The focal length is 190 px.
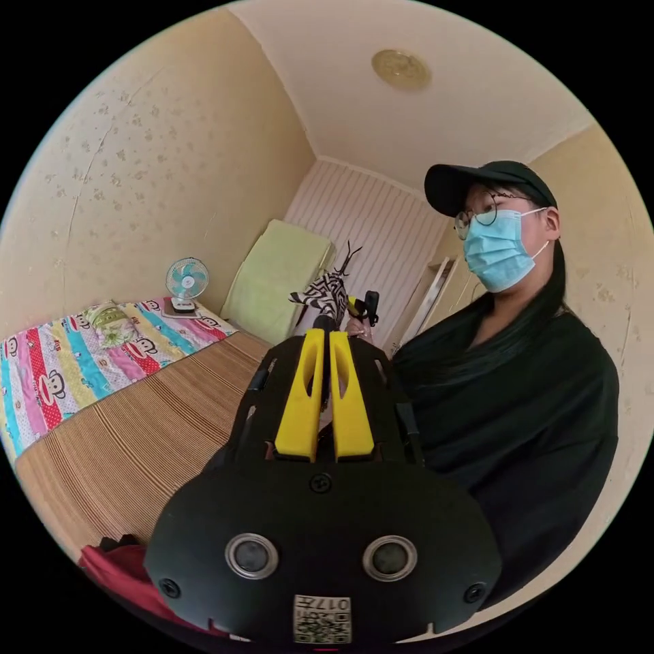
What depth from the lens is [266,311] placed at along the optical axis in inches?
95.13

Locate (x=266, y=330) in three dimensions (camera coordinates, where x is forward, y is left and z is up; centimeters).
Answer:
(243.8, 84.3, 5.0)

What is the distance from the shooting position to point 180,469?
1.546ft

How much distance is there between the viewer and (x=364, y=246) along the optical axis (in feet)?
8.26

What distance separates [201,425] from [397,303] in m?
2.57

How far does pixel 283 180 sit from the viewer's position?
6.809 feet

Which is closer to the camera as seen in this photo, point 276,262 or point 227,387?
point 227,387

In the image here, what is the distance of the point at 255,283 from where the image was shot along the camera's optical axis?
7.815 feet

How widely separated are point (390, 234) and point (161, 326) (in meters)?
2.87

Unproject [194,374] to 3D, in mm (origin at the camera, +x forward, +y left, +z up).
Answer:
(925, 778, -231)

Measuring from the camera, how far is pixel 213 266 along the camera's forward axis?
186.0 cm

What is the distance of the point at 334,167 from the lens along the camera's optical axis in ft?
7.92

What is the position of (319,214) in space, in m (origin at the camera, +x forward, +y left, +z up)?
(2.547, 0.155, 1.787)

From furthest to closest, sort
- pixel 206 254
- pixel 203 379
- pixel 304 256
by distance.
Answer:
1. pixel 304 256
2. pixel 206 254
3. pixel 203 379

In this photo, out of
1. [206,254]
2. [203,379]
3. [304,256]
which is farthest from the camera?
[304,256]

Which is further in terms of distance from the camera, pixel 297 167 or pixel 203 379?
pixel 297 167

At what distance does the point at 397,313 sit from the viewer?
2606 mm

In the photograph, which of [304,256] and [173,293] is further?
[304,256]

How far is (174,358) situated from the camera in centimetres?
93.0

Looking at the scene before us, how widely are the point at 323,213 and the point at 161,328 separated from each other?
255.2cm

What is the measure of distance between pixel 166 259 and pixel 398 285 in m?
2.72

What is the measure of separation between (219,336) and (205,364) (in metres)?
0.37

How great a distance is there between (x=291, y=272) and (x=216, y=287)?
970 mm
